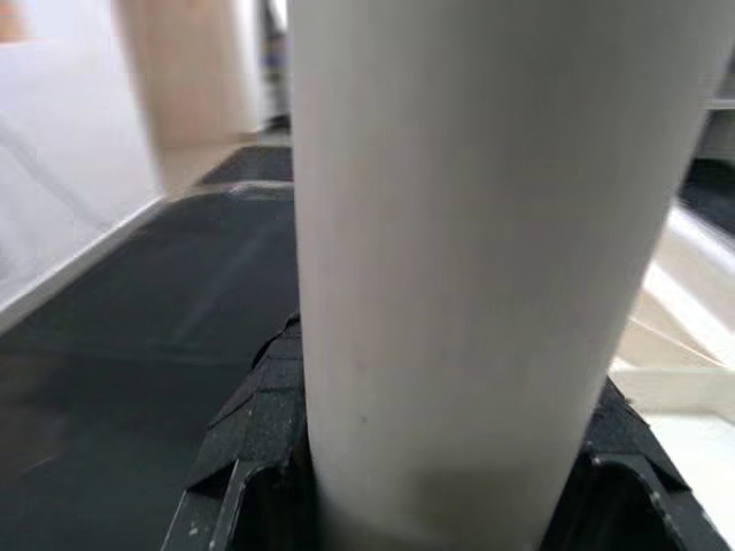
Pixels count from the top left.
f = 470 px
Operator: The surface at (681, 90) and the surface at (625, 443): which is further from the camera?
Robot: the surface at (625, 443)
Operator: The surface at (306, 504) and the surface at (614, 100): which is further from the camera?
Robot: the surface at (306, 504)
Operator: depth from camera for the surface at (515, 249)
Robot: 4.5 cm
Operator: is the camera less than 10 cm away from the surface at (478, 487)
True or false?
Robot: true
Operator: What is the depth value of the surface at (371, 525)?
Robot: 5.7 cm
